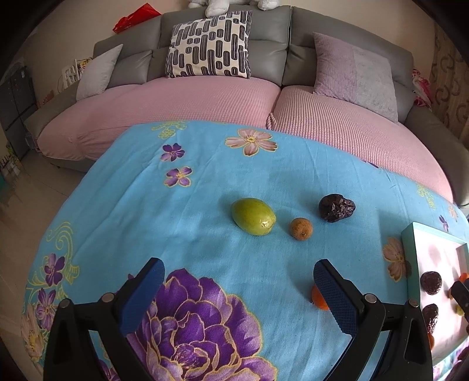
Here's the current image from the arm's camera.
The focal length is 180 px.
Question: If the wrist camera were aimed at the dark wrinkled date, which way should it pan to aim at the green fruit located at [253, 216], left or right? Answer in JSON.
Answer: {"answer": "left"}

Question: To tow the dark wrinkled date further from the centre of the photo, which side of it should the rope be tied to, right or left? Answer in JSON.
Answer: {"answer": "right"}

